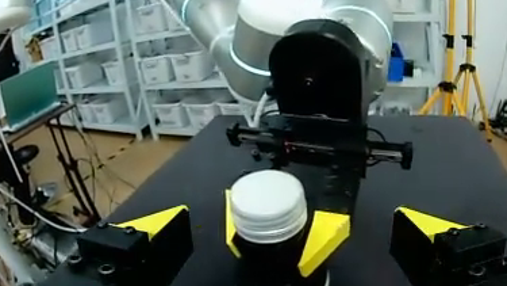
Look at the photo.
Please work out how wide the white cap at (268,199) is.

approximately 3.7 cm

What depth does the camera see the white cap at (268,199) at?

approximately 13.7 cm

